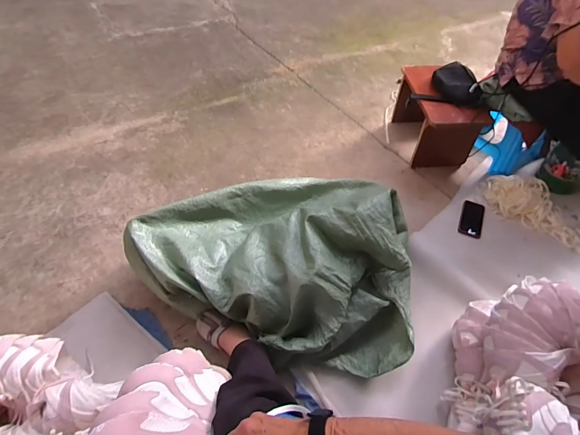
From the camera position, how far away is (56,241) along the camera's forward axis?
123.0 centimetres

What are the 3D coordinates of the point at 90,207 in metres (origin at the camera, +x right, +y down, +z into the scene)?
(-0.758, -0.039, 1.343)

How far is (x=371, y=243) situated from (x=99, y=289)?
87.9cm

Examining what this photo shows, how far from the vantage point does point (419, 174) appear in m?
1.383

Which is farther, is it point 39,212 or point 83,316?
point 39,212

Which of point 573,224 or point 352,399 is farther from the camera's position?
point 573,224

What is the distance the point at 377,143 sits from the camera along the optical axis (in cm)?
155.8

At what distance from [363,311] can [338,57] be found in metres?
1.870

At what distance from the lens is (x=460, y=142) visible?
130.7 cm

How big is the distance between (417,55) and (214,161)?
1.678 m

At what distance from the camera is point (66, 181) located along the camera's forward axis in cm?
142.2

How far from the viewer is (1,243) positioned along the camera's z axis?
123.6 cm

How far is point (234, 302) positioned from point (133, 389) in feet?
1.263

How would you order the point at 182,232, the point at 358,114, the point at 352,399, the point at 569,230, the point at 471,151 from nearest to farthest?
the point at 352,399
the point at 182,232
the point at 569,230
the point at 471,151
the point at 358,114

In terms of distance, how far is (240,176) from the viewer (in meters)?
1.423

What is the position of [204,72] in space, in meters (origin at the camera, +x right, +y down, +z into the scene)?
(-0.525, -0.900, 2.130)

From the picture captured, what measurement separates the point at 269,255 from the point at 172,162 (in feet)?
2.599

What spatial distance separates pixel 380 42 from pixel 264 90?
1.073 meters

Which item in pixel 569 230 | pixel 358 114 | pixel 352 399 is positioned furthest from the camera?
pixel 358 114

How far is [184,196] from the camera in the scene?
1352 mm

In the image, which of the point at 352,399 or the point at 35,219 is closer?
the point at 352,399

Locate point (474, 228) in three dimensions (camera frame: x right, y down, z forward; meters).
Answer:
(0.699, 0.042, 1.213)

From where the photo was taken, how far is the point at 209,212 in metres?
1.052
